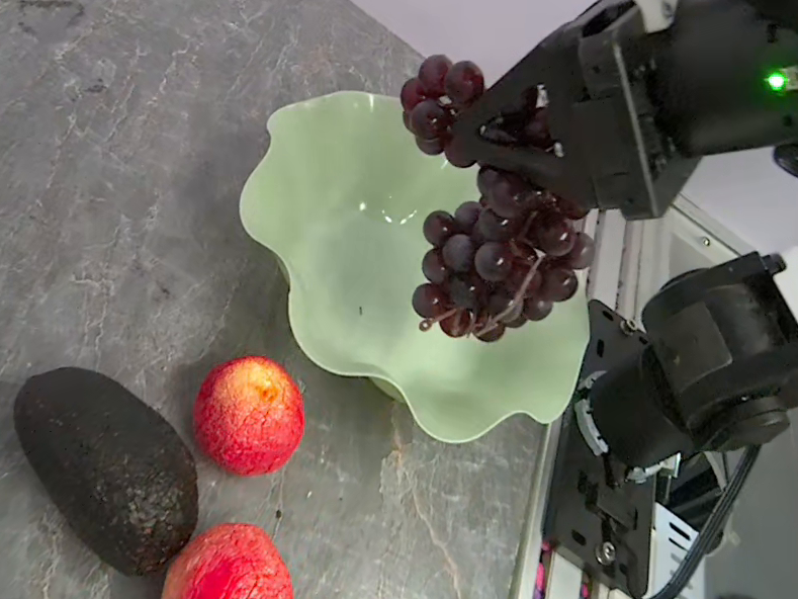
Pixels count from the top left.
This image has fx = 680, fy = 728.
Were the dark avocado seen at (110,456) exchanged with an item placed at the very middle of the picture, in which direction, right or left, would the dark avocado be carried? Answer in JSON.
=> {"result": "right"}
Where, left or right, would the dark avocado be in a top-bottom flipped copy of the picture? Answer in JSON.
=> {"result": "left"}
